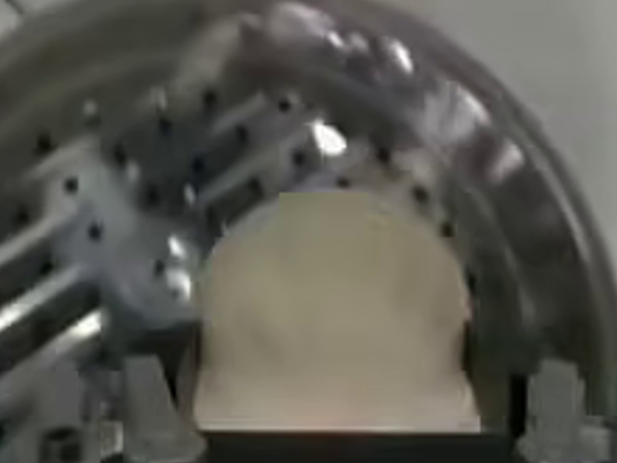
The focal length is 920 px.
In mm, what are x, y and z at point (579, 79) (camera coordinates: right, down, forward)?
(183, -103, 614)

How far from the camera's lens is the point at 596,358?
13.77 inches

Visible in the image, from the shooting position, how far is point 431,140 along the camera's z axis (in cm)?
38.8

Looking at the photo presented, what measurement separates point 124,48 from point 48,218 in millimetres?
78

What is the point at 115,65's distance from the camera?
37.1cm

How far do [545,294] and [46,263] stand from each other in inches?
7.99

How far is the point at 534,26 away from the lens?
61.4cm

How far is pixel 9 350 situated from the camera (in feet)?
1.222

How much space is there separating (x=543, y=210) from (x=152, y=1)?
0.565 feet

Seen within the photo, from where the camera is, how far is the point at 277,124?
0.398 meters

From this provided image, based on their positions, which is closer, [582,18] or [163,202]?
[163,202]

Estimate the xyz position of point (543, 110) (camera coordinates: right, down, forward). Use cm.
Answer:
(15.5, -8.1, 60.5)

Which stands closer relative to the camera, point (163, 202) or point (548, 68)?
point (163, 202)

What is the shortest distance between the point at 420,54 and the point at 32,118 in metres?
0.160

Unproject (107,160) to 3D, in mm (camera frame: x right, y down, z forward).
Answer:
(-86, -31, 386)

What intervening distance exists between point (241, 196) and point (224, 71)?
0.055 meters

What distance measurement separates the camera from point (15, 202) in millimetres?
376

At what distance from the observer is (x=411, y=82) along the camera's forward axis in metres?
0.372

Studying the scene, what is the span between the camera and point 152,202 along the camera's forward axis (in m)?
0.391

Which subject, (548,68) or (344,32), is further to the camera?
(548,68)

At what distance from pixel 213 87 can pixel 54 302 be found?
0.368 feet
